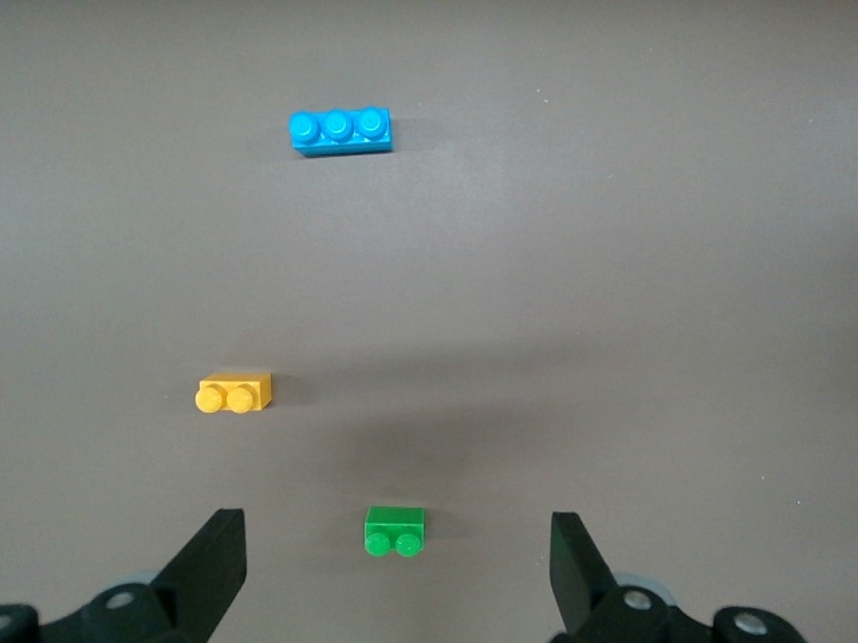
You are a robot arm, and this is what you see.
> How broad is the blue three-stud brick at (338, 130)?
I'd estimate 0.042 m.
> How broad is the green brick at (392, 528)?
I'd estimate 0.063 m.
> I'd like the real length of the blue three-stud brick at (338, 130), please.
close to 0.094 m
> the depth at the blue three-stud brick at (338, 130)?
About 0.485 m.
